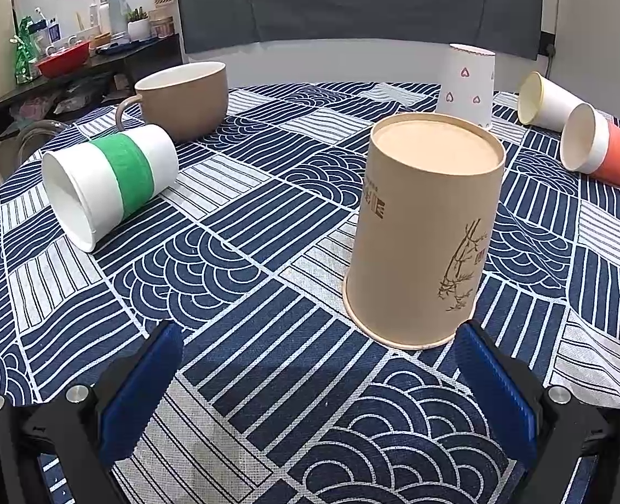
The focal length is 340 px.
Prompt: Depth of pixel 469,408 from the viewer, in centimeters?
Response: 12.1 cm

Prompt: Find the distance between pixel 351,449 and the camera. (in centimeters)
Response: 11.5 cm

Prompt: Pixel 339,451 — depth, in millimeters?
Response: 114 mm

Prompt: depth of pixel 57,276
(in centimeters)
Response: 18.3 cm

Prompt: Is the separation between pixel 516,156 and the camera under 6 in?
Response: No

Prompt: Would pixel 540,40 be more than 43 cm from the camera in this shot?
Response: Yes

